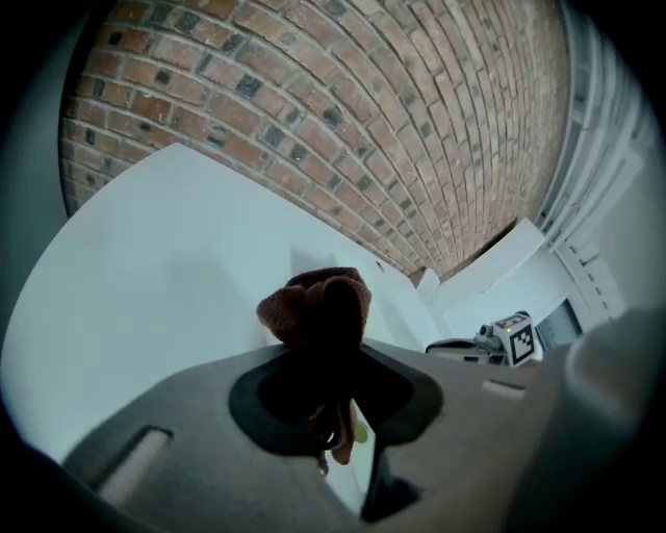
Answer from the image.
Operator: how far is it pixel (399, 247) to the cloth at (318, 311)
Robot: ~73 cm
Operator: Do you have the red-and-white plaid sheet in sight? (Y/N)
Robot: N
